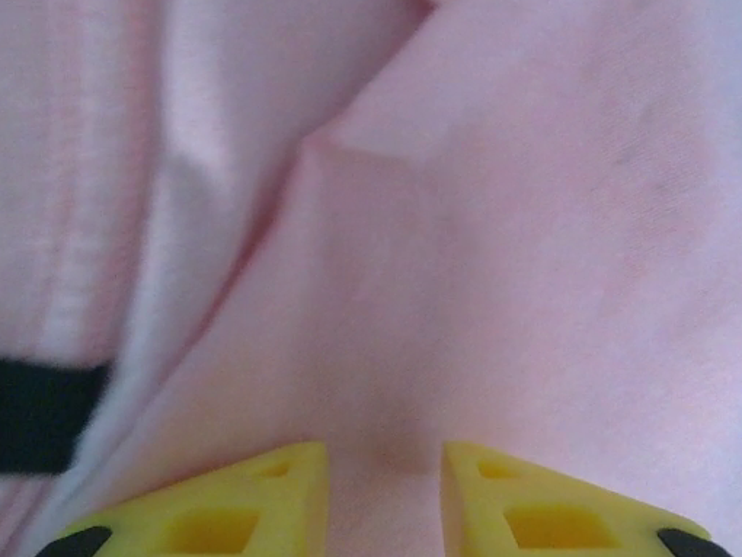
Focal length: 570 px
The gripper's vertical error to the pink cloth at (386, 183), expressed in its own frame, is 4.4 cm up.
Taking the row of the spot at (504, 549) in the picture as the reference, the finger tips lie above it.
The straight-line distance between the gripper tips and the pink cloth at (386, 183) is 4.7 cm.
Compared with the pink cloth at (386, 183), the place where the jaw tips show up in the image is lower.
